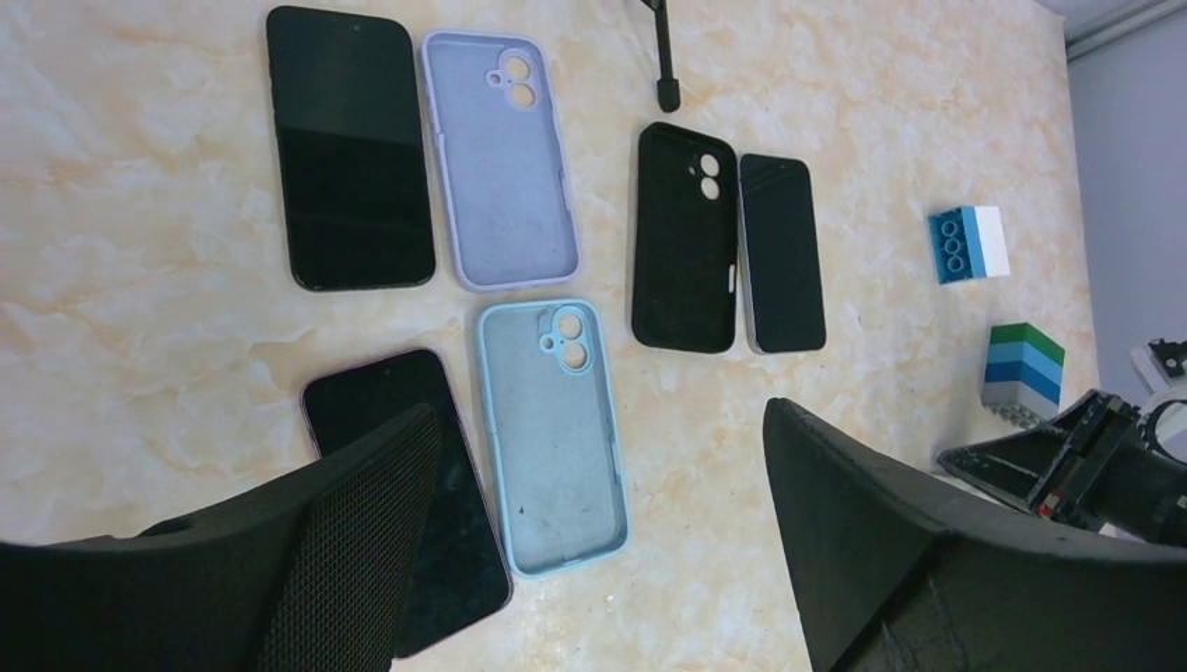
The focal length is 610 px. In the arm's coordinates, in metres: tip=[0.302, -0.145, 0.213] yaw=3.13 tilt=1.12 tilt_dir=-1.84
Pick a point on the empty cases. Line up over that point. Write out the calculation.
Empty cases: pixel (500, 160)
Where the gripper would land: (430, 434)
Offset right in the picture ≈ 0.029 m
Offset up in the picture ≈ 0.158 m
Picture right, in the arm's axes = (cos(yaw), sin(yaw)) = (cos(3.13), sin(3.13)) = (-1.000, 0.012)
Picture up, in the arm's axes = (-sin(yaw), cos(yaw)) = (-0.012, -1.000)
Move = offset right · picture right + offset up · picture up = 0.029 · (-1.000, 0.012) + 0.158 · (-0.012, -1.000) = (-0.031, -0.158) m
Goal = tip + move = (0.302, -0.145) + (-0.031, -0.158) = (0.271, -0.303) m
Length of the move = √((-0.031)² + (-0.158)²) = 0.161 m
Lined up before the move (within 0.02 m)? 0.161 ≥ 0.02, so no
